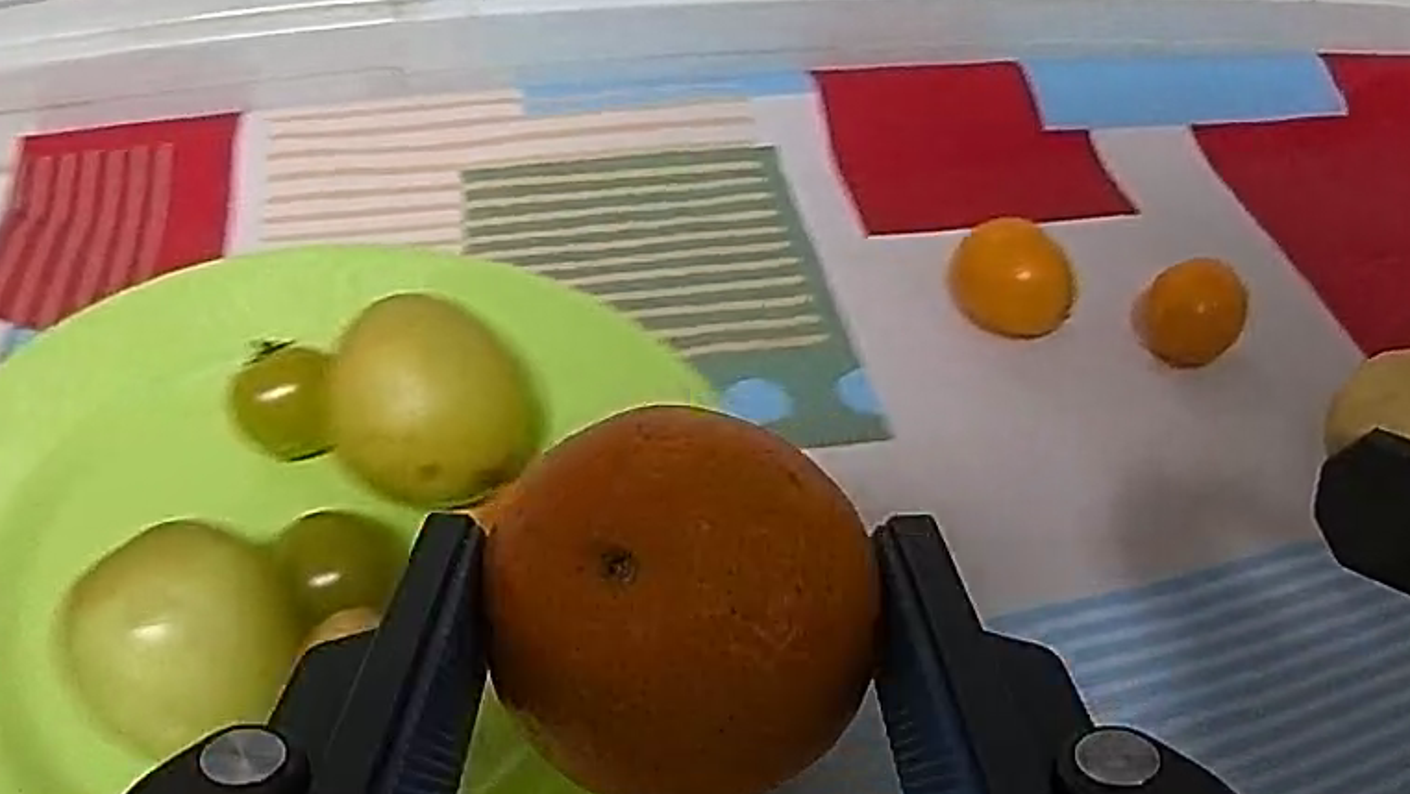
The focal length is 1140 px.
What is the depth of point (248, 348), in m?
0.29
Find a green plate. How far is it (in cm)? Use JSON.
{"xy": [98, 430], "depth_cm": 26.9}
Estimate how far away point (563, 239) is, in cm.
35.7
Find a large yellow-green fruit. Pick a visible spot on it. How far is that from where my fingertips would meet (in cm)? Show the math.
Where the fingertips would meet: pixel (674, 551), depth ~ 13.1 cm
Large yellow-green fruit: pixel (428, 397), depth ~ 24.4 cm
Ahead = object depth - fingertip depth = 24.4 - 13.1 = 11.3 cm
Right of the fingertips ~ -5.4 cm
Down from the fingertips ~ -0.4 cm
Total distance = sqrt(ahead**2 + right**2 + down**2) = sqrt(11.3**2 + (-5.4)**2 + (-0.4)**2) = 12.5 cm
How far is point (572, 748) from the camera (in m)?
0.10
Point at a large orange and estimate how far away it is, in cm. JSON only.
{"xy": [674, 570], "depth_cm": 10.0}
